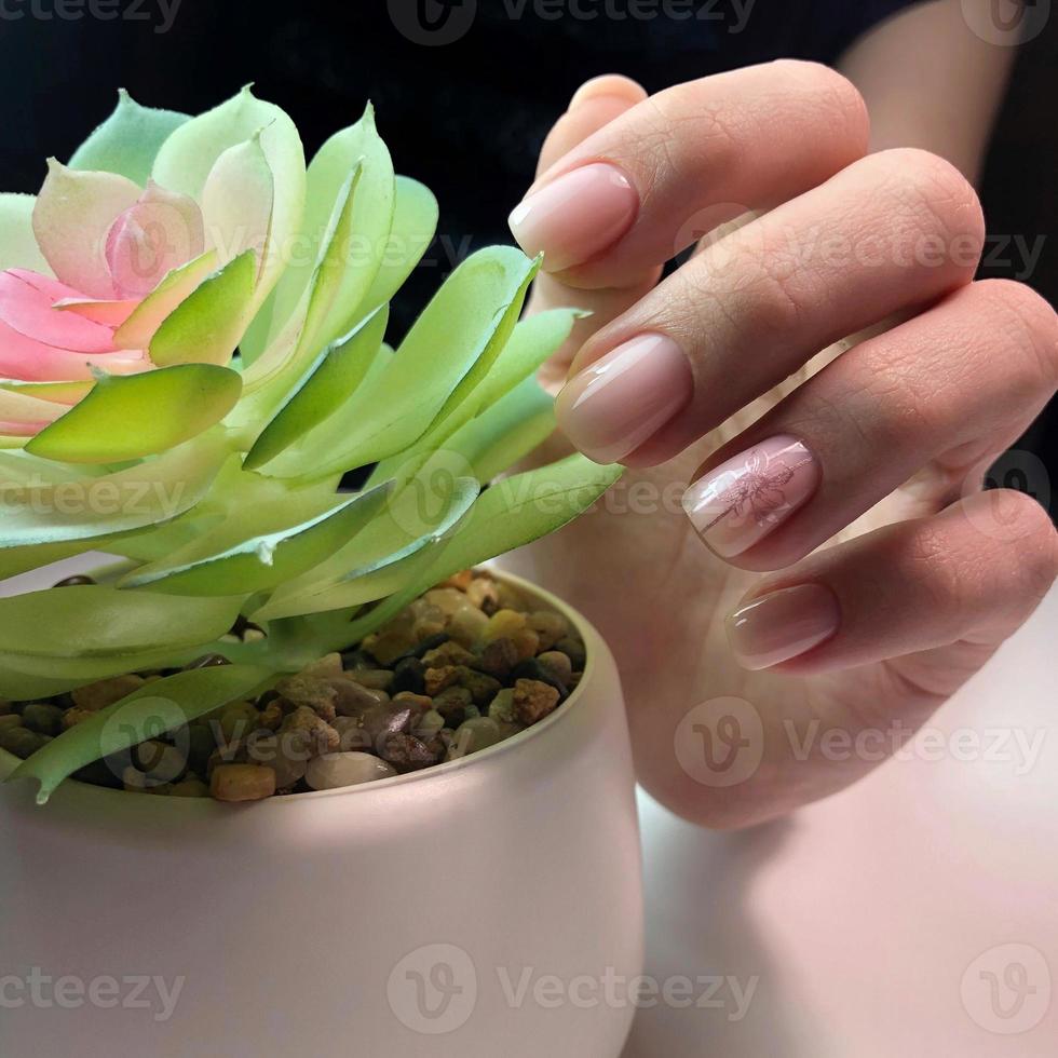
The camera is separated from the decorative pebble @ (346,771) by 6.8 inches.
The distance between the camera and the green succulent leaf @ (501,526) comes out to 7.2 inches.
